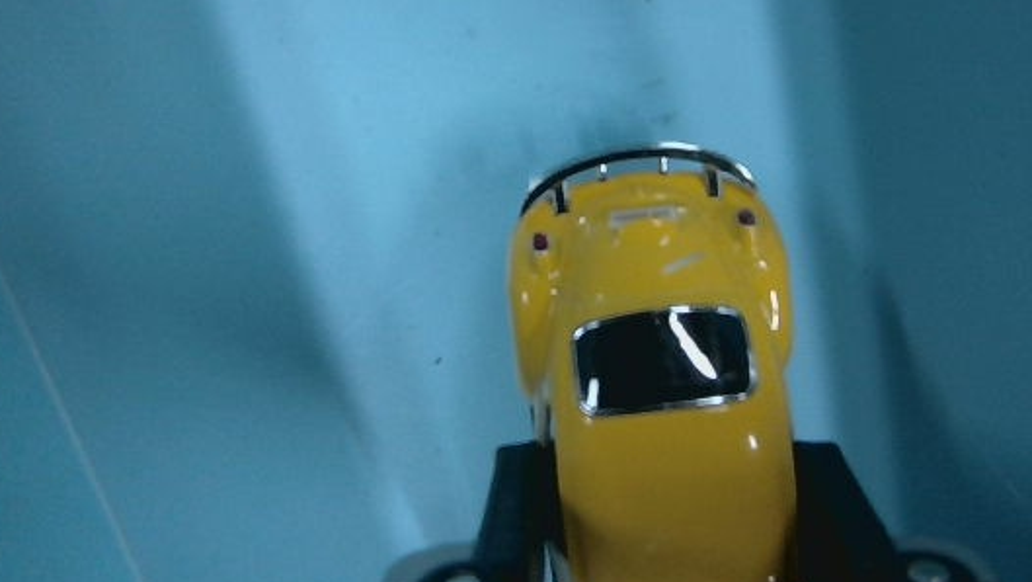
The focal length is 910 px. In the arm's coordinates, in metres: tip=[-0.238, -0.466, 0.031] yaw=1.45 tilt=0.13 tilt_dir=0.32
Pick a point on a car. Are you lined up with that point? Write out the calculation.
Car: at (654, 422)
Where the gripper would land: (665, 497)
Gap right in the image ≈ -0.004 m
Gap up in the image ≈ 0.026 m
Image right, in the arm's axes = (cos(yaw), sin(yaw)) = (cos(1.45), sin(1.45)) = (0.121, 0.993)
Image up, in the arm's axes = (-sin(yaw), cos(yaw)) = (-0.993, 0.121)
Move = gap right × image right + gap up × image up = -0.004 × (0.121, 0.993) + 0.026 × (-0.993, 0.121) = (-0.026, -0.001) m
Goal = tip + move = (-0.238, -0.466) + (-0.026, -0.001) = (-0.264, -0.467) m
Length of the move = √((-0.026)² + (-0.001)²) = 0.026 m
Lined up (within 0.02 m)? 0.026 ≥ 0.02, so no
